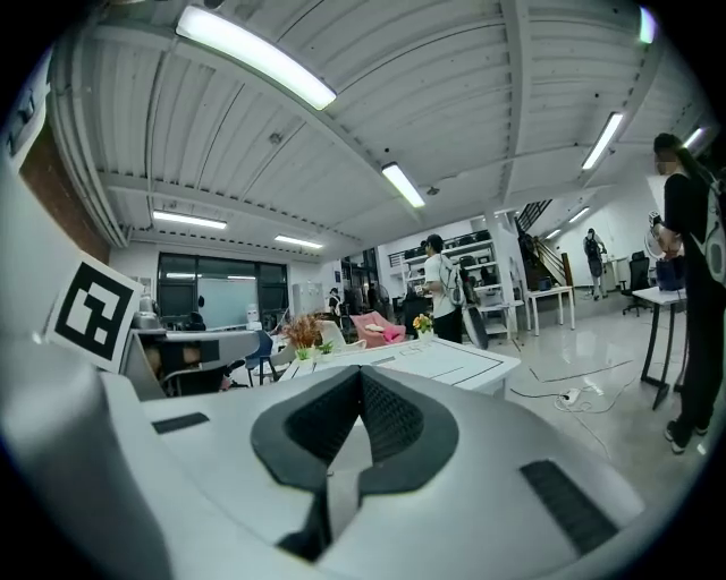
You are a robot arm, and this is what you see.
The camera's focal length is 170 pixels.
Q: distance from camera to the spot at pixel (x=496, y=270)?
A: Roughly 299 cm.
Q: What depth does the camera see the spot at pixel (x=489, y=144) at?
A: Roughly 160 cm.
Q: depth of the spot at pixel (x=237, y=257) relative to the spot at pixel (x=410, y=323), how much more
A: Roughly 55 cm.
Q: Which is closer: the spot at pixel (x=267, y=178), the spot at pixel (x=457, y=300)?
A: The spot at pixel (x=457, y=300).
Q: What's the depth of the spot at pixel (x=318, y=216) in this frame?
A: Roughly 321 cm.
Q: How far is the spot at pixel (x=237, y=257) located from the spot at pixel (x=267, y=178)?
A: Roughly 276 cm.
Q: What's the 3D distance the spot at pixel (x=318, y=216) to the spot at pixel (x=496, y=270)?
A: Roughly 377 cm.
